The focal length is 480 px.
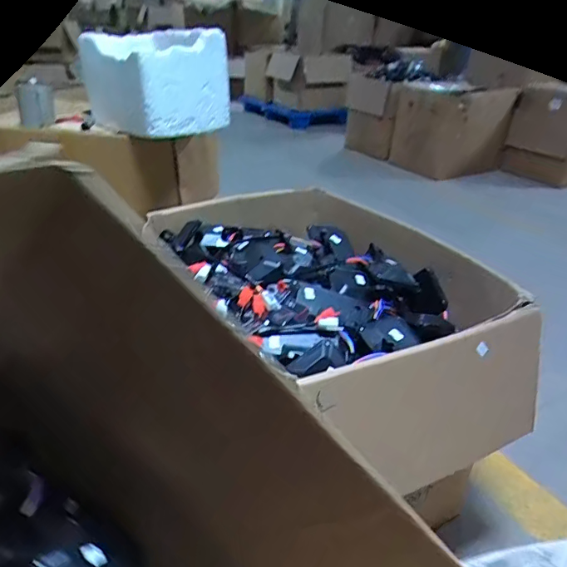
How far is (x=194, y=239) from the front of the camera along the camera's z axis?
41.16 inches

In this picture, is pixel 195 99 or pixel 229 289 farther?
pixel 195 99

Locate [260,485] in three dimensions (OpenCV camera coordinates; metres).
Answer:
(-0.024, 0.210, 0.503)

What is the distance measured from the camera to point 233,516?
55.1 centimetres

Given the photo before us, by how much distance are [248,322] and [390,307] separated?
10.48 inches

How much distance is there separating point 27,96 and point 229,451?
3.663ft

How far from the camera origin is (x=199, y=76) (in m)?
1.112

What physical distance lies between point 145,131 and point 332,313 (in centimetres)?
67.2

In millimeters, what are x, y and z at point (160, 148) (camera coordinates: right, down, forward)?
(-307, -336, 1198)

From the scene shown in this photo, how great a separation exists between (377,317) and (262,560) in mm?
442

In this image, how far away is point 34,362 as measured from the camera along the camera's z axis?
0.553m

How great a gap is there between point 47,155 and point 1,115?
42.12 inches

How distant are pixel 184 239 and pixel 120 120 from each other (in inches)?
16.83

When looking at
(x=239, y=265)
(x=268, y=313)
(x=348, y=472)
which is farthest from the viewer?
(x=239, y=265)

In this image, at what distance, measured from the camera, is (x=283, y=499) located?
0.496 metres

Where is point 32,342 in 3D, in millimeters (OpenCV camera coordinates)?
(-284, 67, 545)

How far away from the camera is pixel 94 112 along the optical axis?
1293 mm

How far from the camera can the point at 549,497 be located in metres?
1.027

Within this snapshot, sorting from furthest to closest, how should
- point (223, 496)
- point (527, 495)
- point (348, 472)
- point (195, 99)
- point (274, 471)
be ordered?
1. point (195, 99)
2. point (527, 495)
3. point (223, 496)
4. point (274, 471)
5. point (348, 472)

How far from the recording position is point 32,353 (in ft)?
1.804

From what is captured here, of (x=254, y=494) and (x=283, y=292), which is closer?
(x=254, y=494)

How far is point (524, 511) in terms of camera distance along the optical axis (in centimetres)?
98.8

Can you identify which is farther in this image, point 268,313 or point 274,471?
point 268,313
